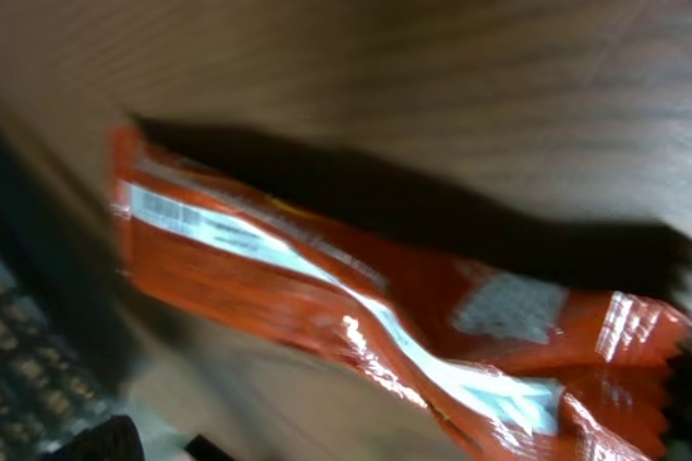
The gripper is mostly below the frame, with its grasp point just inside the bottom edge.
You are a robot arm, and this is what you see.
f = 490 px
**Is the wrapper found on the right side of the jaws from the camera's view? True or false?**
True.

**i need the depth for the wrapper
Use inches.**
Roughly 3.4 in.

